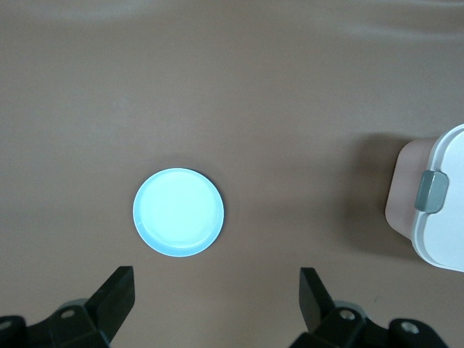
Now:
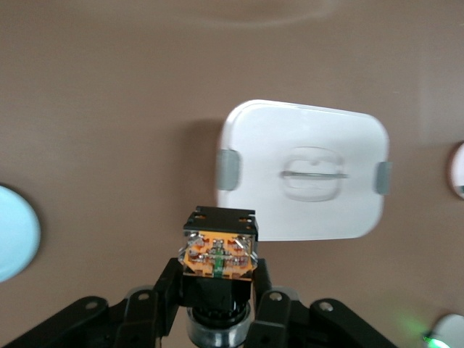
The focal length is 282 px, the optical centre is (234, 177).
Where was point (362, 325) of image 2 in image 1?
on the gripper
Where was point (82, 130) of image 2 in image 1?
[271, 132]
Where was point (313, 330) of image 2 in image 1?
on the gripper
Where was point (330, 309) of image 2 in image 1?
on the gripper
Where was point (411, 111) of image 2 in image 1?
out of view
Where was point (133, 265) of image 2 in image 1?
[292, 263]
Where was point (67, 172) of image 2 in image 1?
[252, 168]
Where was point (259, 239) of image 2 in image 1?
[450, 268]
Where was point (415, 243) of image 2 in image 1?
out of view
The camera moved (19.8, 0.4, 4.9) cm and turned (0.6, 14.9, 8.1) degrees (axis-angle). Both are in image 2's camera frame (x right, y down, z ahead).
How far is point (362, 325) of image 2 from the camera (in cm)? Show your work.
Match in image 1: it moves with the camera, so can't triangulate
Estimated depth ≈ 9.7 cm
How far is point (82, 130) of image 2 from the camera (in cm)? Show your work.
Match in image 1: (271, 132)
Lens distortion: small
With the camera's turn undone = (271, 132) rotated by (-0.6, -14.9, -8.1) degrees = (191, 135)
Shift in x = 191 − 82 = 109 px
Pixels from centre = 191 − 234 = -43 px
Depth = (focal length × move right − pixels from centre × move ahead) ÷ shift = (282 × 19.8 − (-43) × 4.9) ÷ 109 = (5583.6 − (-210.7)) ÷ 109 = 5794.3 ÷ 109 = 53.2 cm
